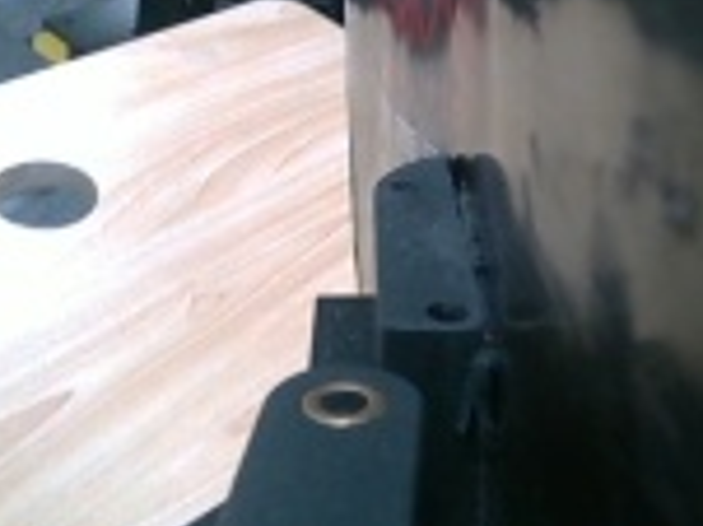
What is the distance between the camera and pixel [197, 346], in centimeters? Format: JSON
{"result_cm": 42.4}
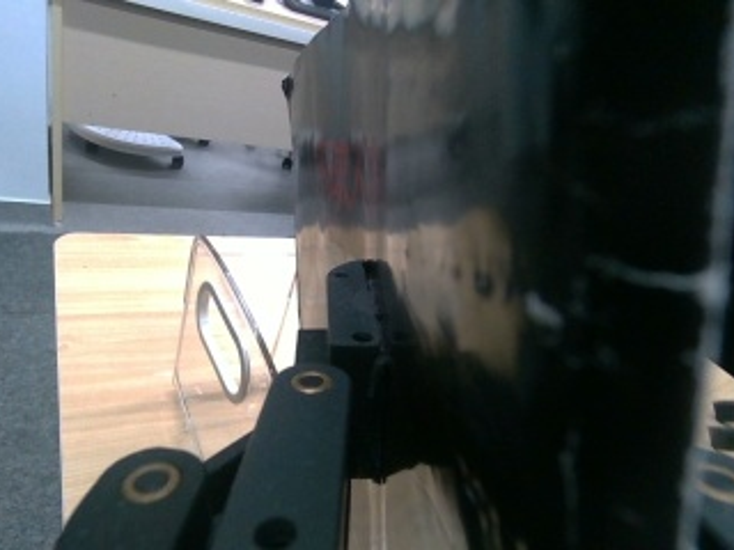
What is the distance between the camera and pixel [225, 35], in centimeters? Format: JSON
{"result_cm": 141.4}
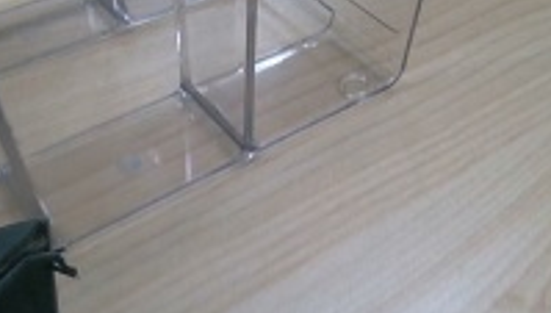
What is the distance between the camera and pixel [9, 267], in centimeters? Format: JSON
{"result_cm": 7.9}
